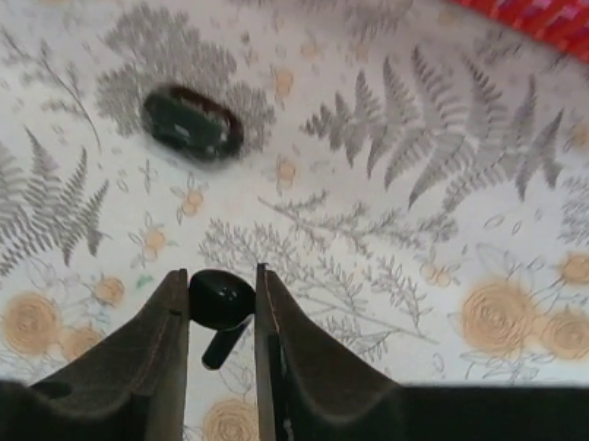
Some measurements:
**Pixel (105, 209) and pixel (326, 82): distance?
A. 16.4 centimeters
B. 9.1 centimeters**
A

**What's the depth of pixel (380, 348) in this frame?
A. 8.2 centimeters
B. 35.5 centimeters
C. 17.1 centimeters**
B

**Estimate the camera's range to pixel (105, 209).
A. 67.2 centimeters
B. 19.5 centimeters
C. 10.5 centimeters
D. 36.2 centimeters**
D

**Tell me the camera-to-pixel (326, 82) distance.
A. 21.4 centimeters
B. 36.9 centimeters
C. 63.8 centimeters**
B

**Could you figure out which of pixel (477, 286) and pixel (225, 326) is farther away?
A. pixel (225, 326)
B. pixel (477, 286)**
B

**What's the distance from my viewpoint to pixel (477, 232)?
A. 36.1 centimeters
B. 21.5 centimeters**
A

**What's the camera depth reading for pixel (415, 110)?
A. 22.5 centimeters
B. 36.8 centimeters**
B

